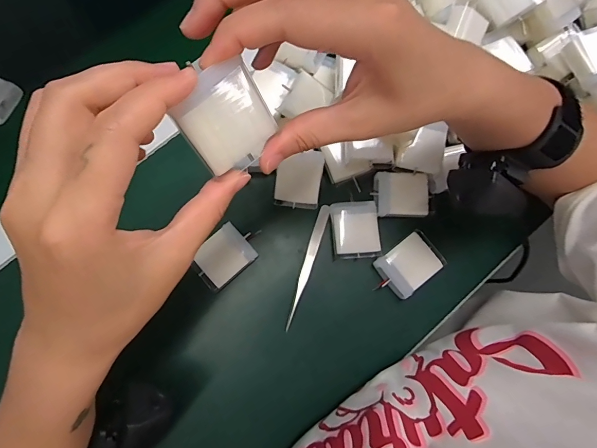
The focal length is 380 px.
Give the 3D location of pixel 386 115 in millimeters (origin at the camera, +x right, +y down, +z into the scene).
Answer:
(43, -54, 188)

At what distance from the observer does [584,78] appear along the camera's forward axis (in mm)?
356

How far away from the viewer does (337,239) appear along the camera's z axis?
345 millimetres

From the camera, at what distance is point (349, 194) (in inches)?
13.87

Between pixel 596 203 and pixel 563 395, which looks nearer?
pixel 563 395

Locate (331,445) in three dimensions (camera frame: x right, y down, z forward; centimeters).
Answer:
(2.3, 15.5, 26.9)

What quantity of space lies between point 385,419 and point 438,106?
20.3 cm

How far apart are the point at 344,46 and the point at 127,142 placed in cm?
9.6

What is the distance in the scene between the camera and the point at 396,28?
0.155m

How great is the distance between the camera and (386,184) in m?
0.353

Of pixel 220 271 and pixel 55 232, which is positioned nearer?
pixel 55 232

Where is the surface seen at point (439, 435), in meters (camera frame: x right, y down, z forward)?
(0.089, 0.134, 0.249)

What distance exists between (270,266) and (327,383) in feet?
0.372

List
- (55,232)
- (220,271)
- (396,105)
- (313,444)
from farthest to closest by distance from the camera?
(220,271) > (313,444) > (396,105) > (55,232)

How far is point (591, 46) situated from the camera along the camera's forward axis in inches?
14.62

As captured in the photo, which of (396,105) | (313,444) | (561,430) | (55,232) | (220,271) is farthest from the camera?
(220,271)

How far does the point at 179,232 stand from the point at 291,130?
0.242 ft

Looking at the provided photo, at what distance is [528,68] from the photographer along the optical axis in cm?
37.0

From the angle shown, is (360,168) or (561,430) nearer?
(561,430)

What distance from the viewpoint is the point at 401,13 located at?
0.507ft

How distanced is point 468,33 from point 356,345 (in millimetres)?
298

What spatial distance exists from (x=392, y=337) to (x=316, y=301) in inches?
2.89

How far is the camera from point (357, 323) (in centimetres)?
34.9
